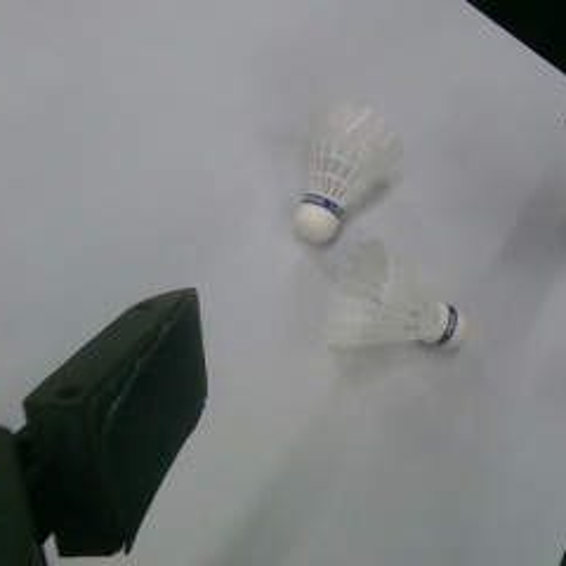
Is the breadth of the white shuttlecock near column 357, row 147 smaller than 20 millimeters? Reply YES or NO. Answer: NO.
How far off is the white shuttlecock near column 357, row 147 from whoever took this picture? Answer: 0.301 meters.
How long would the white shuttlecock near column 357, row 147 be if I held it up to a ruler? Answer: 0.075 meters.
